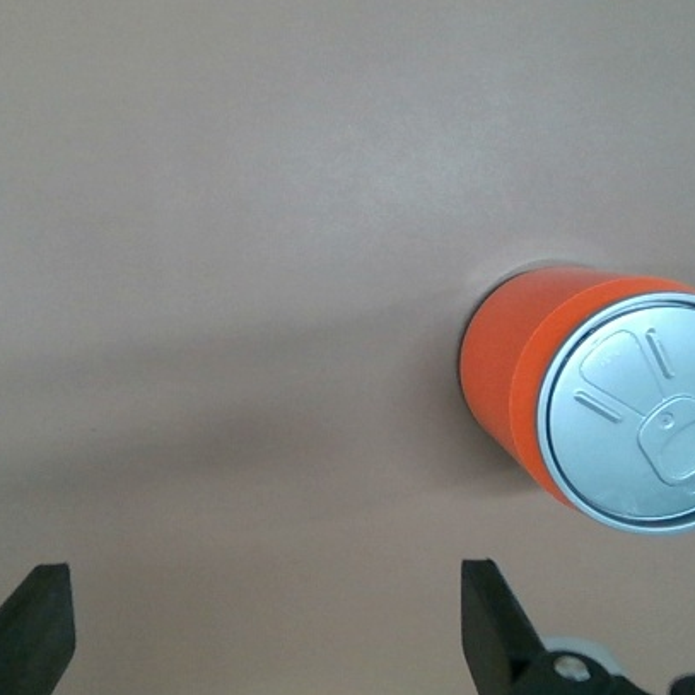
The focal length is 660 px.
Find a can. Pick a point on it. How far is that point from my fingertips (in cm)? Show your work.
Where the fingertips would meet: at (268, 571), depth ≈ 16.4 cm
Can: at (636, 395), depth ≈ 43.2 cm
Forward = object depth - fingertip depth = 43.2 - 16.4 = 26.8 cm
Right of the fingertips ≈ 22.4 cm
Down from the fingertips ≈ -1.7 cm
Distance = sqrt(forward^2 + right^2 + down^2) = sqrt(26.8^2 + 22.4^2 + (-1.7)^2) = 35.0 cm
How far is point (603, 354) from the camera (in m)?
0.429
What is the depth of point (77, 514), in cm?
66.3
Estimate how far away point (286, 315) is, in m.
0.631
